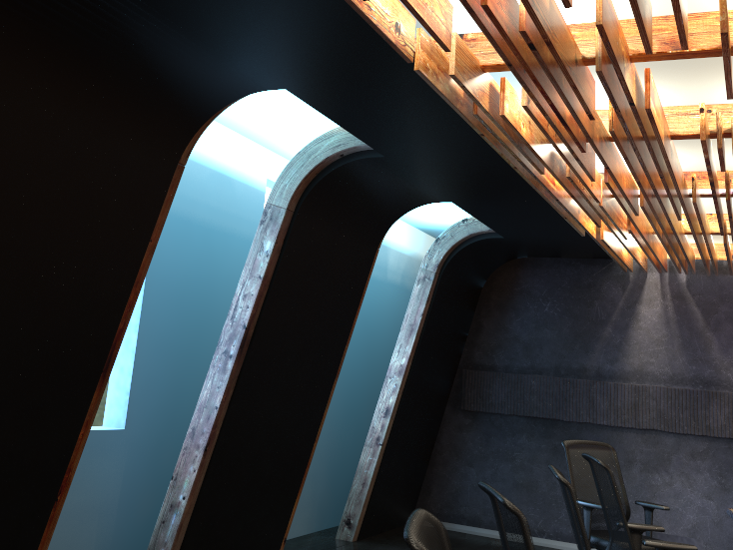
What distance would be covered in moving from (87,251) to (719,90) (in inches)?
161

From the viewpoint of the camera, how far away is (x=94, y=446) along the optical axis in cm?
618

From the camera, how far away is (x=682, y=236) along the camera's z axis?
805 centimetres

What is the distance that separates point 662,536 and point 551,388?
1.74 m

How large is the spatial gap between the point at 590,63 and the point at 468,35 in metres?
0.60

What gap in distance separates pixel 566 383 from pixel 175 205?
17.1 feet

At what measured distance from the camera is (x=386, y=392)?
9.18 meters

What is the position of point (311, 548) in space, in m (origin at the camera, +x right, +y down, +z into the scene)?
(-0.52, 2.48, 8.58)

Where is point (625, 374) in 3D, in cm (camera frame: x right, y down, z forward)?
(277, 104, 993)

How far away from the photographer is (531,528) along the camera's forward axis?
33.2 ft

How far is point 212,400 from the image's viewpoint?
6134mm

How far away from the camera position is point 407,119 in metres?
5.05

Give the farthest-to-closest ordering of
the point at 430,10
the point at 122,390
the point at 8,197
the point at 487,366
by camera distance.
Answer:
the point at 487,366
the point at 122,390
the point at 8,197
the point at 430,10

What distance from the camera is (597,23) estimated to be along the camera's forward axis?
10.6 feet

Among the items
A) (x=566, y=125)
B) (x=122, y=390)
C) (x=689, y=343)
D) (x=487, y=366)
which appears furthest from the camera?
(x=487, y=366)

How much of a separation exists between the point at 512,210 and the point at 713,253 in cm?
236

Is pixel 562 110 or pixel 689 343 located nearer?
pixel 562 110

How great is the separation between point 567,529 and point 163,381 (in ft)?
16.9

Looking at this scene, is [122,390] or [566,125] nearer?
[566,125]

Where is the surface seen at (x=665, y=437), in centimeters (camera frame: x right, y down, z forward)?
(309, 164, 971)

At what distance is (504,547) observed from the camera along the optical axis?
3.71 metres

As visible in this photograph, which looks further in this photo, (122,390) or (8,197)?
(122,390)

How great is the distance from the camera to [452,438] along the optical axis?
34.7 ft
